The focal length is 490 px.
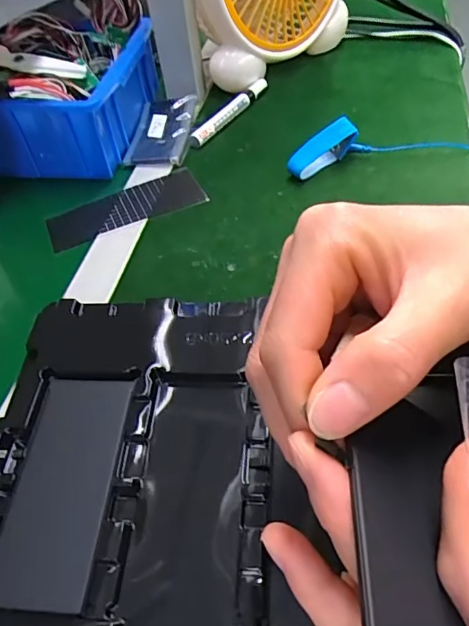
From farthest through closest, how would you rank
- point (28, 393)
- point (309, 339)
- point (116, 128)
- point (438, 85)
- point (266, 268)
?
point (438, 85) → point (116, 128) → point (266, 268) → point (28, 393) → point (309, 339)

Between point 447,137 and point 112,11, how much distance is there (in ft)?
1.241

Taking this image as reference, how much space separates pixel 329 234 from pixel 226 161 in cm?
36.6

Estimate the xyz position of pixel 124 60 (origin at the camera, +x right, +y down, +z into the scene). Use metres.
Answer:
(-0.111, -0.255, 0.489)

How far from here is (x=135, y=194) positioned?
0.477 metres

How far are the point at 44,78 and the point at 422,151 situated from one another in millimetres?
375

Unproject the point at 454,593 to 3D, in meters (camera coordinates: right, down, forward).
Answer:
(0.052, 0.067, 0.115)

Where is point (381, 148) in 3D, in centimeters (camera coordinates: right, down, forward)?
(14.4, -16.0, 47.5)

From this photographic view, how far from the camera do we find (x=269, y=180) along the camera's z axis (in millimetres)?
469

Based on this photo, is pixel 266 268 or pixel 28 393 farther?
pixel 266 268

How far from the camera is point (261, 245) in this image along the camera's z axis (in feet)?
1.353

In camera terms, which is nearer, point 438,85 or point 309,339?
point 309,339

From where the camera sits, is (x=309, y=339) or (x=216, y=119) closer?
(x=309, y=339)

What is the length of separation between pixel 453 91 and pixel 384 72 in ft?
0.305

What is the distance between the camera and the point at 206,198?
46.6cm

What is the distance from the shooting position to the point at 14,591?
8.23 inches

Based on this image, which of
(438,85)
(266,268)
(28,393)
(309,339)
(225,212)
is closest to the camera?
(309,339)

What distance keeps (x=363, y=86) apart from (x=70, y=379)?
0.488 metres

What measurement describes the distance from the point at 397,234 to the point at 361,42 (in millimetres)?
601

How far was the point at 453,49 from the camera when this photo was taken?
0.615 metres

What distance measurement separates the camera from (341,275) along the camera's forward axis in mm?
152

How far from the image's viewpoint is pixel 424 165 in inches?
18.00

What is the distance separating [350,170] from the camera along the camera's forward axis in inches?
18.42
